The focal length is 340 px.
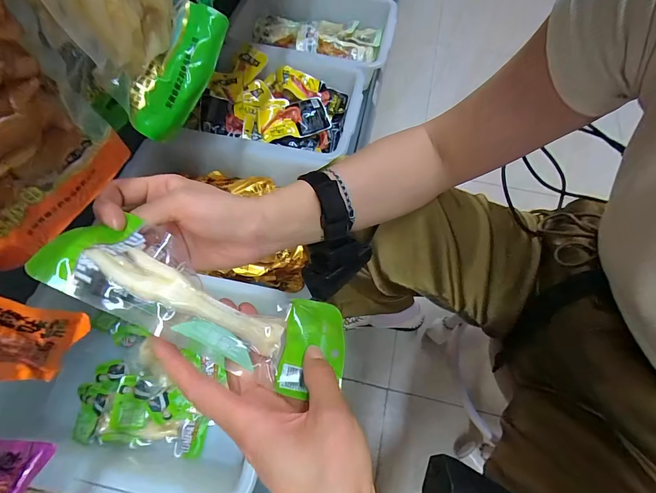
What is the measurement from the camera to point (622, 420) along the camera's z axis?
0.34 metres

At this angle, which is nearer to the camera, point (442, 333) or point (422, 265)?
point (422, 265)

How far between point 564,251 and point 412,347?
1.397 feet

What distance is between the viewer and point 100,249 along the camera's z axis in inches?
8.43

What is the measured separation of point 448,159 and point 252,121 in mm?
494

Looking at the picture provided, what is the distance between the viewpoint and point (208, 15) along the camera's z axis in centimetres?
36.4

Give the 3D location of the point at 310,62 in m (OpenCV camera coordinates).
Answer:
(-0.040, -0.412, 0.760)

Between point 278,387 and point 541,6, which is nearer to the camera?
point 278,387

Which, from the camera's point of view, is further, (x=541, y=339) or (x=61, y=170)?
(x=541, y=339)

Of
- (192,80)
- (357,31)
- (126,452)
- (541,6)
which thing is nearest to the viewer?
(192,80)

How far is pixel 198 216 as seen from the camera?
0.806 ft

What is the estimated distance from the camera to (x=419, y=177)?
351 millimetres

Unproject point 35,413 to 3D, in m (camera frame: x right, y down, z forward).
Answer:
(-0.438, 0.250, 0.510)

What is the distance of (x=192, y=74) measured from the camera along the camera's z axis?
35.5 centimetres

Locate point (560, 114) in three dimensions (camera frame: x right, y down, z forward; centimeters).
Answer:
(19.1, -10.9, 28.0)

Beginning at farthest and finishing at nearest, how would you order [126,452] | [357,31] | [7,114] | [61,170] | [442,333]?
1. [357,31]
2. [442,333]
3. [126,452]
4. [61,170]
5. [7,114]

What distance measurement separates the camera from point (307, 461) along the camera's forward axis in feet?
0.60

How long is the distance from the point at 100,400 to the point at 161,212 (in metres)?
0.42

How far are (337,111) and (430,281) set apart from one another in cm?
49.9

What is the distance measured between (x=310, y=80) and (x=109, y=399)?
71.2 centimetres

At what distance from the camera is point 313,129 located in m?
0.71

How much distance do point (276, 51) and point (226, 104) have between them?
173 millimetres

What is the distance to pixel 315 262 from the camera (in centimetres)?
31.0
